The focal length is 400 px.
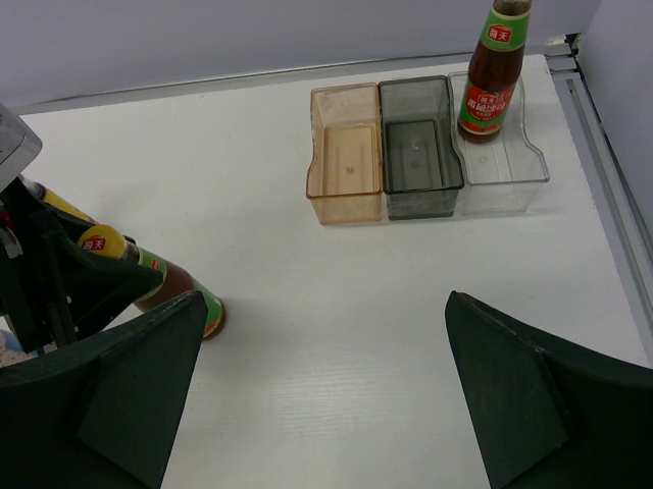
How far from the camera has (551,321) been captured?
38.6cm

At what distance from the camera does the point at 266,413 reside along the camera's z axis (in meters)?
0.39

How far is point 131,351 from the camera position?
0.311ft

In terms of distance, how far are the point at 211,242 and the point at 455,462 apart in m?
0.34

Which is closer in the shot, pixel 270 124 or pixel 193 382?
pixel 193 382

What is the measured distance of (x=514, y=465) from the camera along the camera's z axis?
94 millimetres

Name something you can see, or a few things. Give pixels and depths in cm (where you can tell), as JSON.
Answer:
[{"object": "clear bin", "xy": [510, 168]}, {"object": "rail", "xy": [602, 174], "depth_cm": 47.2}, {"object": "orange bin", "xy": [345, 153], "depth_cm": 51.6}, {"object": "grey bin", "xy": [419, 143], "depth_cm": 50.3}]

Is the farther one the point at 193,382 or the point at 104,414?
the point at 193,382

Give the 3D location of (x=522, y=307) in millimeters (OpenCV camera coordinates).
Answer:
(198, 64, 396)

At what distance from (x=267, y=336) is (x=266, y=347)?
12mm

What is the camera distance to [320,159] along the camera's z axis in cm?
51.1

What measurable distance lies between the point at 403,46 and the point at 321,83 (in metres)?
0.13

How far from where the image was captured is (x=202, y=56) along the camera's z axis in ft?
1.99

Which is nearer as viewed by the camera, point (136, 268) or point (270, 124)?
point (136, 268)

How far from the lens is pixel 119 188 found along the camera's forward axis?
0.55 meters

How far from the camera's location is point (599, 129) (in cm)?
50.1

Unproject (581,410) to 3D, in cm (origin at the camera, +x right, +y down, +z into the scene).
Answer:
(4.4, 2.9, 6.8)

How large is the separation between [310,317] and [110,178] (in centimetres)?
35.8
